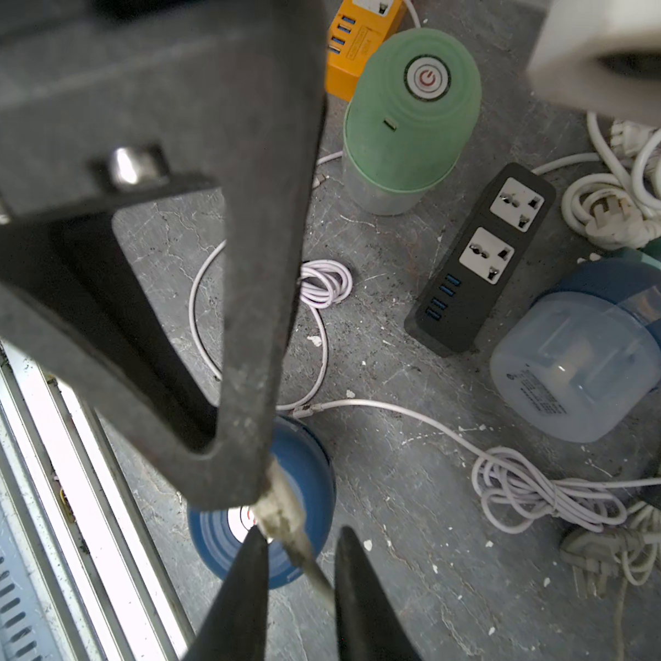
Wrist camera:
Input: Check whether the width of the black power strip is under 5.1 inches. Answer yes or no.
Output: Yes.
Input: how long is the black power strip
Output: 6.4 inches.
